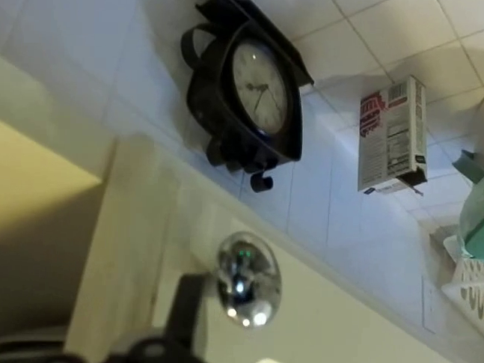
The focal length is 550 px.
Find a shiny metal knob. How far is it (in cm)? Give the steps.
Position in the image: (247, 269)
Edge pixels: (243, 232), (254, 327)
Apparent size = √((254 - 243)² + (327 - 232)²) = 96 px
Real size ≈ 3.1 cm
Depth = focal length × real size / apparent size = 550 × 3.1 / 96 = 17.8 cm
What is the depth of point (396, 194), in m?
1.110
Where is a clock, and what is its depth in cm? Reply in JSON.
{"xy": [251, 75], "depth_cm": 70.3}
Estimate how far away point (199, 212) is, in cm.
18.4
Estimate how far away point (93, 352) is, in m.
0.154
